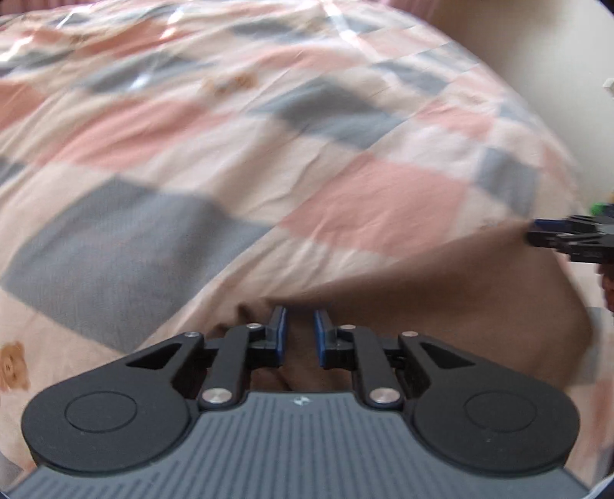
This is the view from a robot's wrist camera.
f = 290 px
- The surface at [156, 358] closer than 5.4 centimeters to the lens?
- No.
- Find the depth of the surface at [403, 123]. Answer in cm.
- Around 34.7 centimeters.
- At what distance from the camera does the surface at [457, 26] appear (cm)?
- Around 143.9 centimeters.
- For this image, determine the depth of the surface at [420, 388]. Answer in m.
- Around 0.068 meters.
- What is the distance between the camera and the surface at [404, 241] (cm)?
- Around 23.6 centimeters.
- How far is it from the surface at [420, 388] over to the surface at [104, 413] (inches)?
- Around 3.2 inches.
